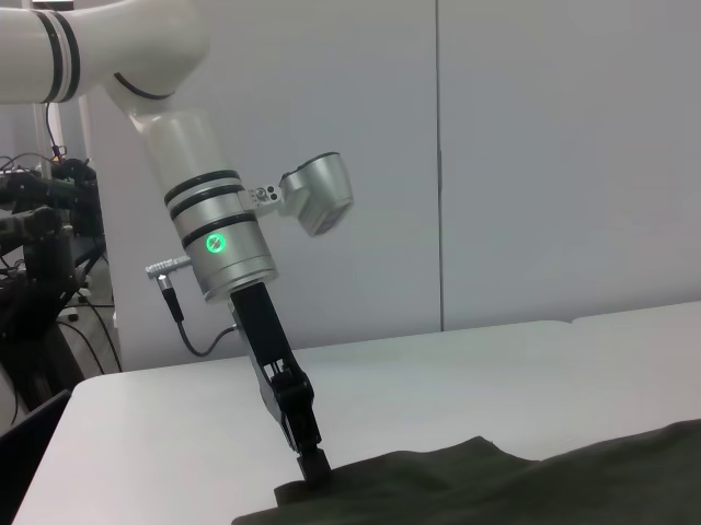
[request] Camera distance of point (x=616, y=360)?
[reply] Around 72.3cm.
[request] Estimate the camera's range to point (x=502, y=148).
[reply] Around 81.4cm.
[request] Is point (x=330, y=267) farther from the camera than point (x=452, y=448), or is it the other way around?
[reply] Point (x=330, y=267).
